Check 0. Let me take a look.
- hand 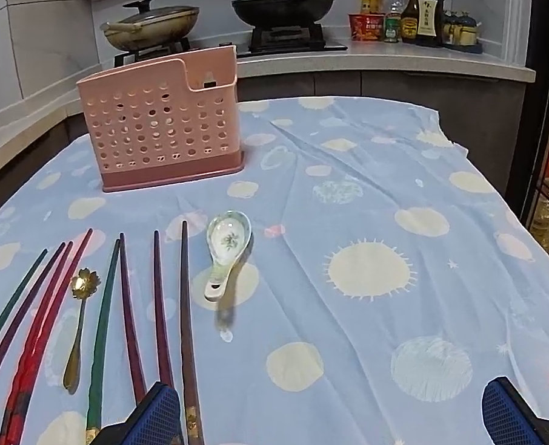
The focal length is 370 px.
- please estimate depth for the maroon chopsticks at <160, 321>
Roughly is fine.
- 25cm
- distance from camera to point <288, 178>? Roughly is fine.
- 41cm
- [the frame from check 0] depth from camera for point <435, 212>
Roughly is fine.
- 33cm
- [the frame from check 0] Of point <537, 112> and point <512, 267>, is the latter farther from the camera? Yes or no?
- No
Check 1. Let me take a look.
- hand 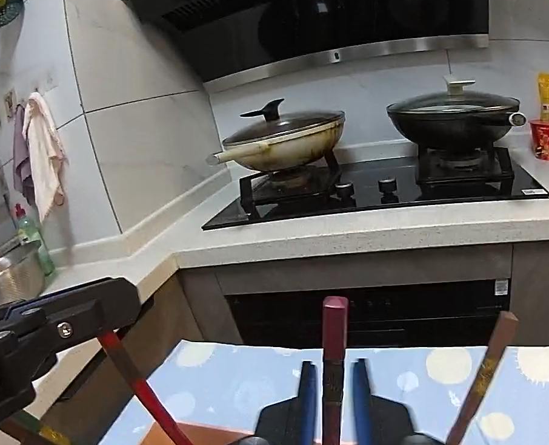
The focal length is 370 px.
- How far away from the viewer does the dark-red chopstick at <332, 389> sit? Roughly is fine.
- 11cm
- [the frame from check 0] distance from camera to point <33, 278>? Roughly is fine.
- 31cm
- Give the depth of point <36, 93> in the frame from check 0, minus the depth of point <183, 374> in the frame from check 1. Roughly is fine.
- 45cm
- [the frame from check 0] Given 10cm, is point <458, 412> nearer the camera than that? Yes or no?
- No
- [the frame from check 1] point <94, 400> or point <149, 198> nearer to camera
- Point <94, 400>
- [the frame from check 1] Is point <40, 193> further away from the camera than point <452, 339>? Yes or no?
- Yes
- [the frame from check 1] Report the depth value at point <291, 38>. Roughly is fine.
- 101cm
